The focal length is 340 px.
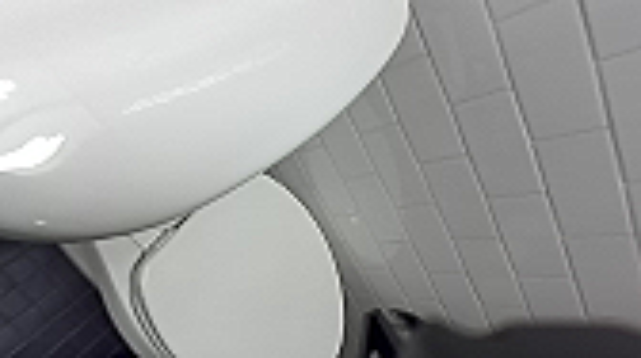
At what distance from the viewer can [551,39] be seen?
364 millimetres

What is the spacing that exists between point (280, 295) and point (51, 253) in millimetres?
572

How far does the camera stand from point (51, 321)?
2.551ft

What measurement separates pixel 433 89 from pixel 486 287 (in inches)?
14.29

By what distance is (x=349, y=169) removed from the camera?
0.615 m

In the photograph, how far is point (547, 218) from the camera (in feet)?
1.540

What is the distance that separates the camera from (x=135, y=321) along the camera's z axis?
0.493 metres

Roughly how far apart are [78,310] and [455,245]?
865mm

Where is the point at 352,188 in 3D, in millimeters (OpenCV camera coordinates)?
(69, 0, 633)

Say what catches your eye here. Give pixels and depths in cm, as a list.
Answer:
- lid [238,287]: 58.6 cm
- tiled wall [516,142]: 43.7 cm

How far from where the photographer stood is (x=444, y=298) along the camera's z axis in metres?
0.663

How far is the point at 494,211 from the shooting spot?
50.5 cm

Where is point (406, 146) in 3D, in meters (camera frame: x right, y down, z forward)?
(0.139, -0.065, 0.525)

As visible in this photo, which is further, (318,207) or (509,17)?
(318,207)

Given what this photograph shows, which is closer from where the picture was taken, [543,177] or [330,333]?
[543,177]

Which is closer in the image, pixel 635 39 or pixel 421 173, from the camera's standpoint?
pixel 635 39

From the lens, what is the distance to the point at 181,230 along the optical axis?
53.4 centimetres

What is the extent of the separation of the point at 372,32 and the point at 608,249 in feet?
1.408
